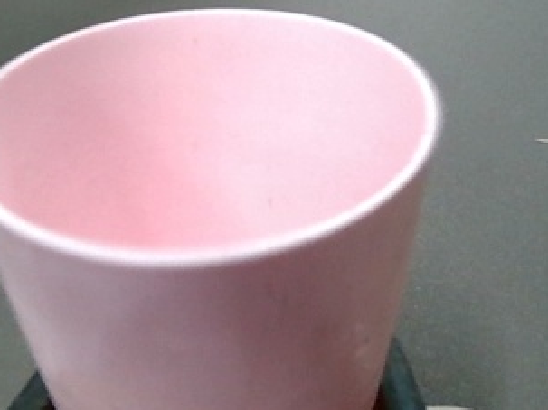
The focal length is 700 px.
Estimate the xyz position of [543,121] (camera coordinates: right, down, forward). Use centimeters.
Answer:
(10.4, -3.2, 26.9)

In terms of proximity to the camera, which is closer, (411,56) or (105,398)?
(105,398)

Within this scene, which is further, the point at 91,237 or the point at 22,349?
the point at 22,349

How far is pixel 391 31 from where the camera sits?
0.351 meters

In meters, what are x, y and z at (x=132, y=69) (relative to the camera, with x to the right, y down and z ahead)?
(-0.028, -0.027, 0.135)

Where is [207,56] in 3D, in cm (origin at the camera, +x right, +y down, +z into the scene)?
(-1.3, -3.0, 13.8)

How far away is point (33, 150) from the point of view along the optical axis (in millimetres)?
121

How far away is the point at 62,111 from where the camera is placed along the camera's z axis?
0.127 metres

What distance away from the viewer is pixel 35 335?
10.2cm

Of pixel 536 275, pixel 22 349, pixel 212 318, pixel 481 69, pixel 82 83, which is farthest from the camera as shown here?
pixel 481 69

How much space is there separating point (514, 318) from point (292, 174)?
7.7 centimetres

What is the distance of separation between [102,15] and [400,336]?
27.2 centimetres

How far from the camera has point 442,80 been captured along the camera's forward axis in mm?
302

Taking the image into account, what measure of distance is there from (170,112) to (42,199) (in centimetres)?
3.2

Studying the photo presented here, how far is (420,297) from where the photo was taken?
189 millimetres

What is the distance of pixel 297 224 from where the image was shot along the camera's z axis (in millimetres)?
151

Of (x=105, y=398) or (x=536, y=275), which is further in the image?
(x=536, y=275)

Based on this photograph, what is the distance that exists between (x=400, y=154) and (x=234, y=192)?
4.6cm

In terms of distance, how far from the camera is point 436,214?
22.0 cm

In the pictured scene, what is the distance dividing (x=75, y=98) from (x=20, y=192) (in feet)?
0.071

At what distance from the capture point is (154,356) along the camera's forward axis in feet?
0.300

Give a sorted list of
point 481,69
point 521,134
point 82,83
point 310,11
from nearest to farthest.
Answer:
1. point 82,83
2. point 521,134
3. point 481,69
4. point 310,11

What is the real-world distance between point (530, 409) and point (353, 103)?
0.270ft
